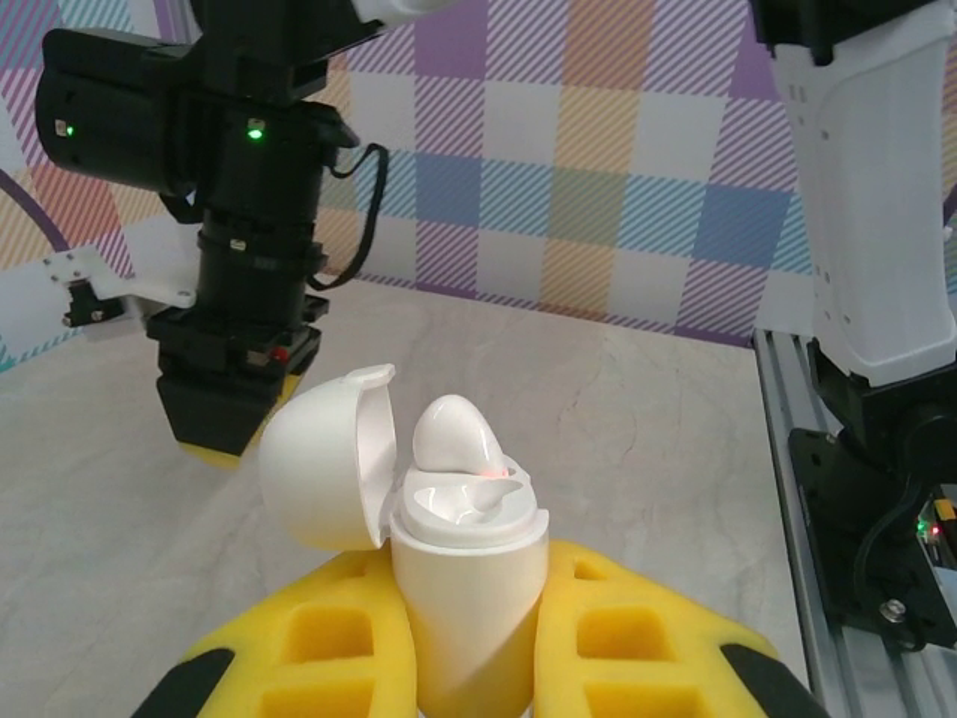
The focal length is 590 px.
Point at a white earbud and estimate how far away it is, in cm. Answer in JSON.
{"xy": [453, 434], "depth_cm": 8.5}
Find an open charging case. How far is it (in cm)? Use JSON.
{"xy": [456, 591], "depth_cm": 6.7}
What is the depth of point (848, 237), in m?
0.296
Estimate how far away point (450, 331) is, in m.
0.670
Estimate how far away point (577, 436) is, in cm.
51.1
